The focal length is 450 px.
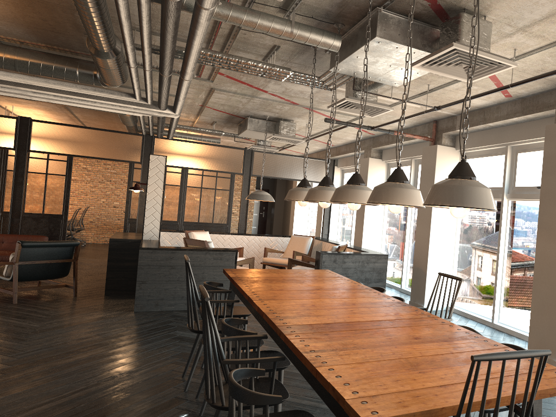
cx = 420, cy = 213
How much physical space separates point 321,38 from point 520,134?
10.8 ft

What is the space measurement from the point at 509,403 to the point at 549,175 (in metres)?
3.64

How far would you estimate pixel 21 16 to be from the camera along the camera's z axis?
4.31 m

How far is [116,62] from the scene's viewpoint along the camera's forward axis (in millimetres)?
4479

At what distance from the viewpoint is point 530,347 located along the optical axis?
5189mm

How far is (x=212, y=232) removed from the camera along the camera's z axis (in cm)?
931

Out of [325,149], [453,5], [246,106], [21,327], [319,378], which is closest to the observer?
[319,378]

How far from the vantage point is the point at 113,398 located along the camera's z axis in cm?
330

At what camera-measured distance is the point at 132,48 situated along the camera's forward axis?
3822 mm

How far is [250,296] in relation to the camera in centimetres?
346

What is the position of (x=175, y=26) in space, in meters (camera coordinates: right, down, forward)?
(-1.75, -1.33, 3.22)

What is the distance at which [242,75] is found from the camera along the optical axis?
5699 millimetres

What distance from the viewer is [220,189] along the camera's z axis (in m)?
11.0

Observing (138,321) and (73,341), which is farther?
(138,321)

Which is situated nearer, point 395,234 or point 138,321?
point 138,321

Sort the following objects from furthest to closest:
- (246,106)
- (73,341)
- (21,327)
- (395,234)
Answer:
(395,234), (246,106), (21,327), (73,341)

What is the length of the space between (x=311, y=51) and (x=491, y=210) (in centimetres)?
338

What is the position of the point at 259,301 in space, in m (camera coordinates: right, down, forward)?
(-1.18, 0.65, 3.30)

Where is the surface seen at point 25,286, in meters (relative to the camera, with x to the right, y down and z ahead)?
(-5.87, 1.09, 6.70)

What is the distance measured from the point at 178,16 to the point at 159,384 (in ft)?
9.16

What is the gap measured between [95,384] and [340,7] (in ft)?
11.5

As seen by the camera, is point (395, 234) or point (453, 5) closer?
point (453, 5)

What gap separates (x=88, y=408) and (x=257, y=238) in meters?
6.82
